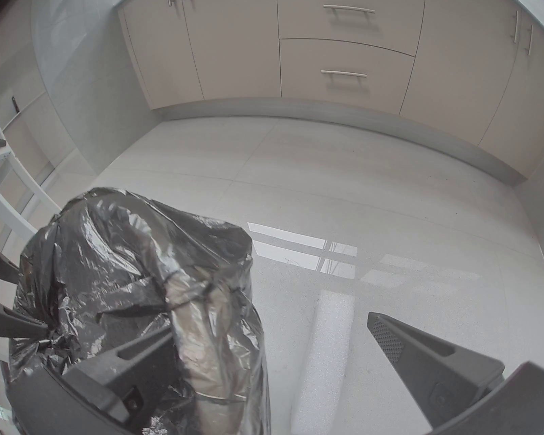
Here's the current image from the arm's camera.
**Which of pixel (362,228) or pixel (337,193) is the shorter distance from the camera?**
pixel (362,228)

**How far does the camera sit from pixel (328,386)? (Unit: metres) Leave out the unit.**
0.185

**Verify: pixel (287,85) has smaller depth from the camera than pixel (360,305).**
no

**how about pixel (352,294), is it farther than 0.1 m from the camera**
yes

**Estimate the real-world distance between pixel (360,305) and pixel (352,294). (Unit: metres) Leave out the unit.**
0.024

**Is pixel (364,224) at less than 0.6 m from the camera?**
yes

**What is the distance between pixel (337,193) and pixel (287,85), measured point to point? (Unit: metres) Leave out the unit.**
0.474

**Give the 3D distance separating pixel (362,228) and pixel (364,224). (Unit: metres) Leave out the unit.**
0.013

